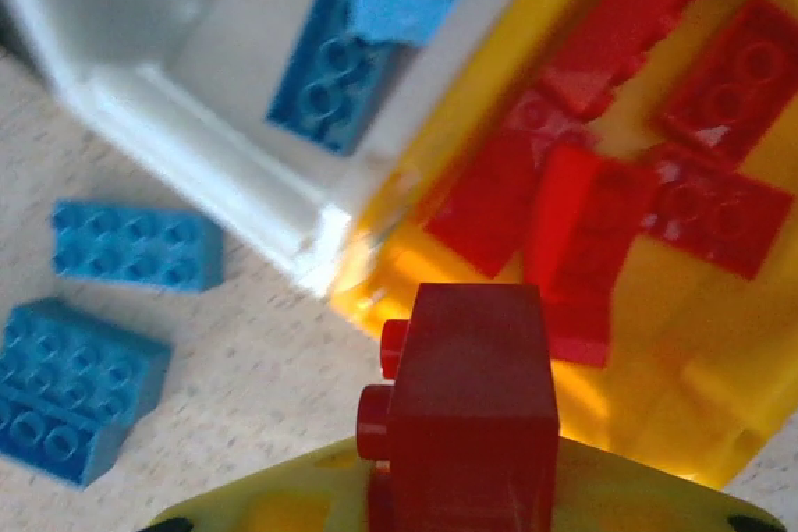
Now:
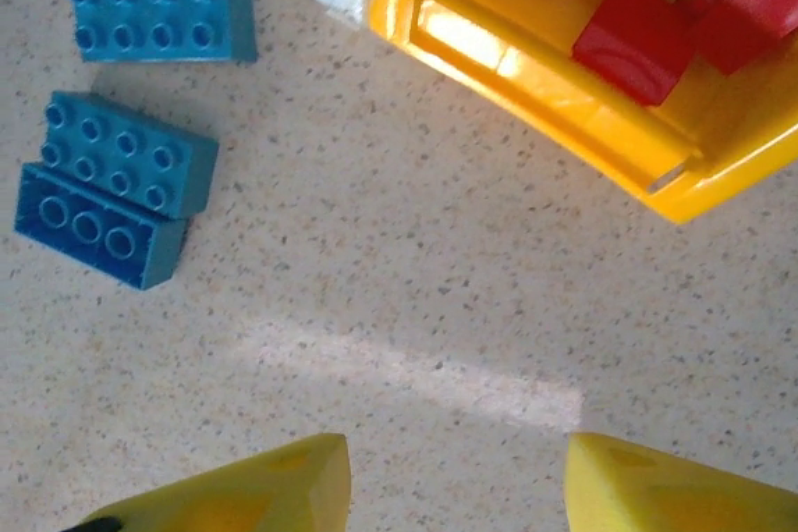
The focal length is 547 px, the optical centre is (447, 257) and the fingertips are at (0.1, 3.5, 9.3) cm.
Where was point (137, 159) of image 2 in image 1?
[93, 370]
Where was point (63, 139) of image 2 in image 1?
[19, 348]
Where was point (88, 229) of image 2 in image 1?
[28, 431]
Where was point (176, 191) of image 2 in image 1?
[129, 402]
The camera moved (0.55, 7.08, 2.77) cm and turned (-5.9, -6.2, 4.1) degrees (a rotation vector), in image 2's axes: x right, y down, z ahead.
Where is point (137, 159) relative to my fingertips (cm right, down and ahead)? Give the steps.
In image 1: (93, 370)
Lens distortion: small
With the camera's turn undone = (93, 370) rotated by (5.9, 6.2, -4.1) degrees = (183, 328)
Parallax in y = 328 - 159 = 169 px
Pixels from centre = 328 - 257 = 71 px
Depth = (focal length * move down - pixels from centre * move ahead) / parallax = (547 * 7.08 - 71 * 2.77) / 169 = (3872.76 - 196.67) / 169 = 3676.09 / 169 = 21.8 cm
Right of the camera ~ -12.6 cm
Down from the camera ~ -3.9 cm
Offset = (right, down, depth) - fingertips = (-12.6, -3.9, 21.8) - (0.1, 3.5, 9.3) = (-12.7, -7.4, 12.5) cm
Is that point where the fingertips would close? no
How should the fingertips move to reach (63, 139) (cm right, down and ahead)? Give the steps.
In image 1: (19, 348)
Lens distortion: small
With the camera's turn undone = (19, 348) rotated by (5.9, 6.2, -4.1) degrees = (117, 312)
Parallax in y = 312 - 139 = 173 px
Pixels from centre = 312 - 257 = 55 px
Depth = (focal length * move down - pixels from centre * move ahead) / parallax = (547 * 7.08 - 55 * 2.77) / 173 = (3872.76 - 152.35) / 173 = 3720.41 / 173 = 21.5 cm
Right of the camera ~ -15.3 cm
Down from the camera ~ -4.7 cm
Offset = (right, down, depth) - fingertips = (-15.3, -4.7, 21.5) - (0.1, 3.5, 9.3) = (-15.4, -8.2, 12.2) cm
Is that point where the fingertips would close? no
